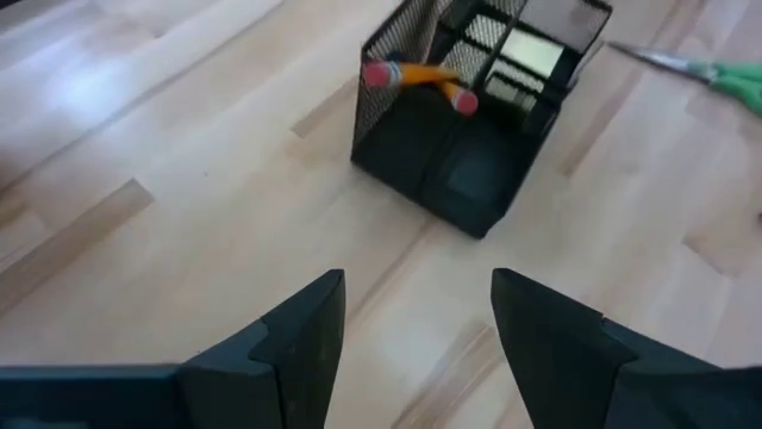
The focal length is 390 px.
Input: To move the scissors blade off the picture by the shortest route, should it be slid right or left?
Output: Right
Input: Pushed sideways the long way to the frame's border, which border does the scissors blade hit, left or right?
Output: Left
